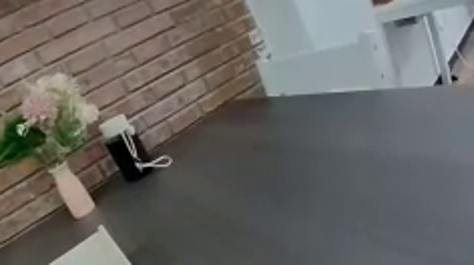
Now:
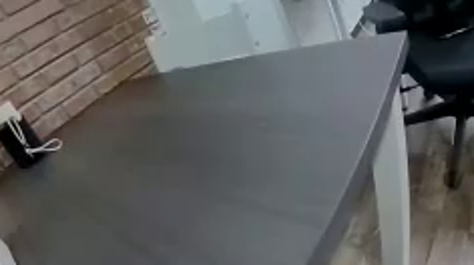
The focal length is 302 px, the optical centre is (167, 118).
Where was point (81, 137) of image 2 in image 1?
[188, 155]
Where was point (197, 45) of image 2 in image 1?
[316, 72]
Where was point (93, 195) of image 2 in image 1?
[228, 223]
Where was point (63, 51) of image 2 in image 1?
[172, 67]
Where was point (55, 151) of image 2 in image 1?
[165, 168]
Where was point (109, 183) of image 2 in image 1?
[245, 213]
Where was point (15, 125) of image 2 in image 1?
[128, 138]
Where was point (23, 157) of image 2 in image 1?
[131, 170]
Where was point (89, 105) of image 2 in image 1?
[193, 123]
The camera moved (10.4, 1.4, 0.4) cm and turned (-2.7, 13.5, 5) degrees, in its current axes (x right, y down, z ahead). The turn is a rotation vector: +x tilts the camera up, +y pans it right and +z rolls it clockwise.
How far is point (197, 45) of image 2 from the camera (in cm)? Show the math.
In image 1: (316, 72)
Lens distortion: too large to triangulate
Estimated depth ≈ 74.5 cm
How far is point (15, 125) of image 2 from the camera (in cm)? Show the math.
In image 1: (128, 138)
Lens distortion: too large to triangulate
Estimated depth ≈ 66.4 cm
